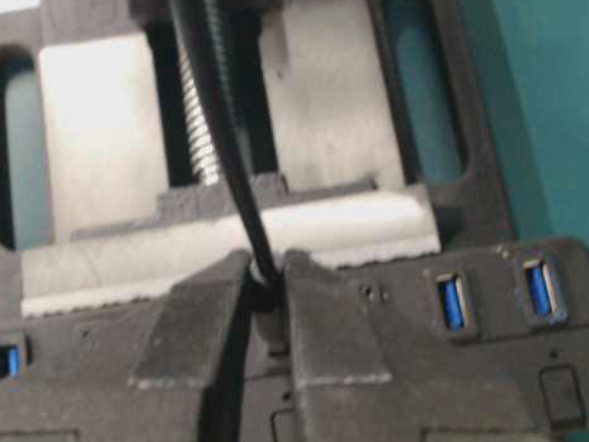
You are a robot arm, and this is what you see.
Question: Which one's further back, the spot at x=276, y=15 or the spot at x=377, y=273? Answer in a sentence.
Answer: That would be the spot at x=276, y=15.

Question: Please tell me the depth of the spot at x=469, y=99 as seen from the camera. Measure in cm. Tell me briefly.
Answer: About 25.9 centimetres.

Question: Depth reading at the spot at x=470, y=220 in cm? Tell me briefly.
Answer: Depth: 24.6 centimetres.

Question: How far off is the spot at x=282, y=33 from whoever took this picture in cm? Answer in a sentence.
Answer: It's about 24.7 centimetres away.

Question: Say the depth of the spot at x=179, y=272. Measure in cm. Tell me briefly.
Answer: Around 20.0 centimetres.

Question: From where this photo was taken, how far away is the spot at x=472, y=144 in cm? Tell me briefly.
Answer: Around 25.4 centimetres.

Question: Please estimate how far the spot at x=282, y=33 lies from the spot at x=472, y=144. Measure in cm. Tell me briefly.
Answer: Close to 6.7 centimetres.

